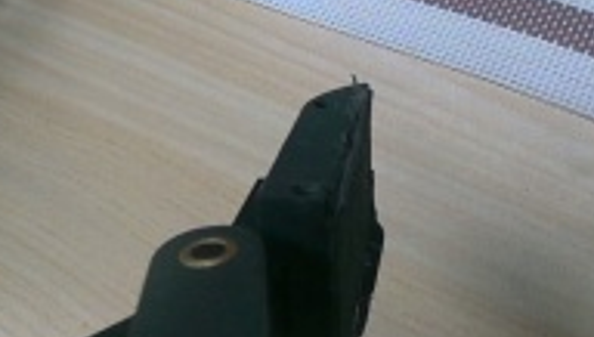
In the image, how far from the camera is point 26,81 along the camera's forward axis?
0.627 feet

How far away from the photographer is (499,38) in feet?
0.494

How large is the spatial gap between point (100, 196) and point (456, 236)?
0.084 m

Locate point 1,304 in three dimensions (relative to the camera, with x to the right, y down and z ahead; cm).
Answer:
(-6.2, 2.9, 16.6)

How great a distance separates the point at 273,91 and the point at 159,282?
10.0cm

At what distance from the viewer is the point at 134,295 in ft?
0.514

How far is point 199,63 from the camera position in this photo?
17.6 cm

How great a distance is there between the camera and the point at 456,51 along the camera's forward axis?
0.153 m

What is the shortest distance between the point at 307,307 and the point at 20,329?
105mm

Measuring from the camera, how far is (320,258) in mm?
74

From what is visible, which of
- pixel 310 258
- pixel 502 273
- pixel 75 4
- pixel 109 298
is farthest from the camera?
pixel 75 4

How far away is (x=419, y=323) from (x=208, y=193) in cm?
5.6

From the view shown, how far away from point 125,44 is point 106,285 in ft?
0.207

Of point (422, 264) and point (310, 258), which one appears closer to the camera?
point (310, 258)

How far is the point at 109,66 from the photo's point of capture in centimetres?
18.4

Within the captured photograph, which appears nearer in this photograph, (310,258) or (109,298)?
(310,258)

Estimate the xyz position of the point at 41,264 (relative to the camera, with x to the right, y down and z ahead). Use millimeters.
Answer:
(-55, 21, 167)

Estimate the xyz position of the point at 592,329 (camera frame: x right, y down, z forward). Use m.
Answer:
(0.055, 0.031, 0.122)

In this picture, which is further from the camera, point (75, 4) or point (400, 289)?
point (75, 4)

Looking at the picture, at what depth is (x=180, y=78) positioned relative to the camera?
17.6 centimetres

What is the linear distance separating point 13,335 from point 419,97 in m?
0.101

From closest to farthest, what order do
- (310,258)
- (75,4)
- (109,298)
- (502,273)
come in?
(310,258)
(502,273)
(109,298)
(75,4)

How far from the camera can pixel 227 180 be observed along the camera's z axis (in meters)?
0.160
